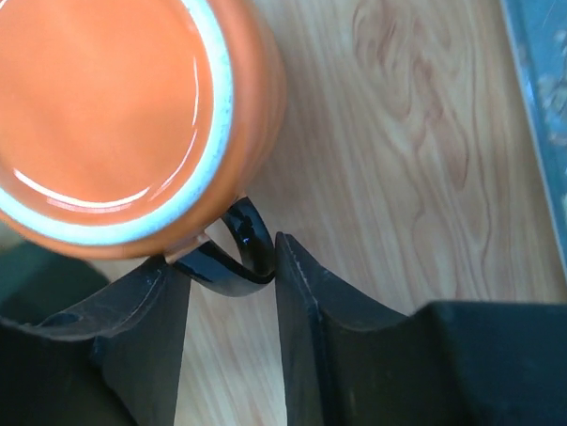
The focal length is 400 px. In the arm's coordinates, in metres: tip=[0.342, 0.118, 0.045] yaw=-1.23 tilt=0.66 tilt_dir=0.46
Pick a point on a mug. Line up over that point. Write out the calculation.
Mug: at (108, 78)
Where the gripper would land: (216, 246)
Offset right in the picture: about -0.016 m
Offset up in the picture: about 0.057 m
Picture right, in the arm's axes = (cos(yaw), sin(yaw)) = (cos(-1.23), sin(-1.23)) = (0.334, -0.942)
Picture up, in the arm's axes = (-sin(yaw), cos(yaw)) = (0.942, 0.334)
Move = offset right * picture right + offset up * picture up = -0.016 * (0.334, -0.942) + 0.057 * (0.942, 0.334) = (0.048, 0.034) m
New position = tip + move = (0.342, 0.118) + (0.048, 0.034) = (0.390, 0.152) m
Distance to move = sqrt(0.048^2 + 0.034^2) = 0.059 m
Lined up already (within 0.02 m)? 0.059 >= 0.02, so no
